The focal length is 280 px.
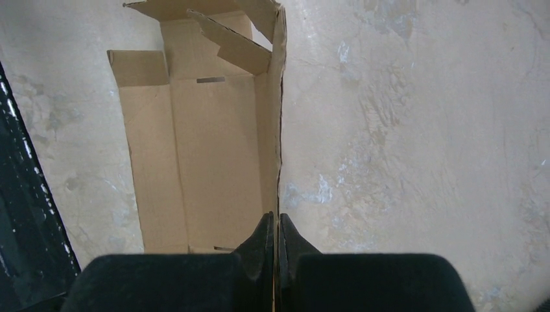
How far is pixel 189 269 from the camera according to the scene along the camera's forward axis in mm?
34

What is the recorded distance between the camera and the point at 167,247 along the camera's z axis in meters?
0.302

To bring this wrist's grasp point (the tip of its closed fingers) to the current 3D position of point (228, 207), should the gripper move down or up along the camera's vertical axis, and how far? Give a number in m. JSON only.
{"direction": "down", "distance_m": 0.023}

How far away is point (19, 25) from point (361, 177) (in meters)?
0.406

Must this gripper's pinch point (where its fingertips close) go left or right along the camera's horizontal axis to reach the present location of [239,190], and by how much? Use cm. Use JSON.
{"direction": "left", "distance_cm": 4.0}

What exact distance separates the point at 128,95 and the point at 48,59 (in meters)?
0.104

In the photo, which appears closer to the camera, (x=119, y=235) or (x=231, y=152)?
(x=231, y=152)

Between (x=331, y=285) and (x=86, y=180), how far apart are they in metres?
0.348

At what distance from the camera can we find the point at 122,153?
307 millimetres

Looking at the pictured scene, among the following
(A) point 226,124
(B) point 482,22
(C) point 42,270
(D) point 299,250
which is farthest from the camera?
(B) point 482,22

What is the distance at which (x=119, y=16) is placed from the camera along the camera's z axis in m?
0.302

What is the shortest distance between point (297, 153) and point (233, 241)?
119 millimetres

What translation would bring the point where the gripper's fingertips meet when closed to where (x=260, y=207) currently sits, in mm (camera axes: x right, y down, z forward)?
(-18, 22, 134)

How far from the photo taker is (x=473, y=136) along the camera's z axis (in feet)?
1.113

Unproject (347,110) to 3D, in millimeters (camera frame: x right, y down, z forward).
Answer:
(77, -57, 325)

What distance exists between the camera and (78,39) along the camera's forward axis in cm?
29.9

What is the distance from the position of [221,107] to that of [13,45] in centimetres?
23.6

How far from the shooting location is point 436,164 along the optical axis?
336mm

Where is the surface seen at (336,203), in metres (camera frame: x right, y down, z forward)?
(0.066, 0.051, 0.328)

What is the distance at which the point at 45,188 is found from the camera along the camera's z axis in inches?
11.81

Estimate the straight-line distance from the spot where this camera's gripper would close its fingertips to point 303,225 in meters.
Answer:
0.187

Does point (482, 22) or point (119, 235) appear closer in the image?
point (119, 235)

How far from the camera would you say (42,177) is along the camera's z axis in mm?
299

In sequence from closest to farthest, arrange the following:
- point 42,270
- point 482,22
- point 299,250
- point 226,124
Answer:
point 299,250 < point 226,124 < point 42,270 < point 482,22

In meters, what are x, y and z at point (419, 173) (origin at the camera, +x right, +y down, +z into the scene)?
(0.166, 0.017, 0.335)

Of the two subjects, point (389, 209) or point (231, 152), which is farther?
point (389, 209)

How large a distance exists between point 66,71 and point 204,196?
202 mm
